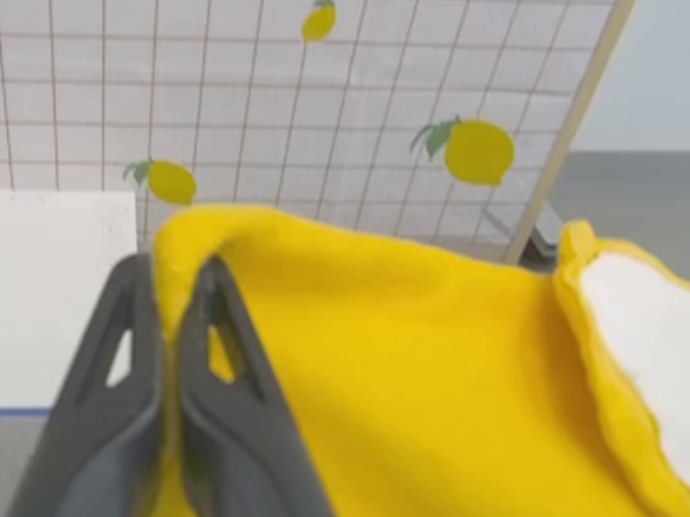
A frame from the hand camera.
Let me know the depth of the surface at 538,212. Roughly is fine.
That's 1.03 meters.
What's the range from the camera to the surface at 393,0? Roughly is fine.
It's 0.78 meters away.
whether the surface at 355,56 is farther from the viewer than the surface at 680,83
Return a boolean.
false
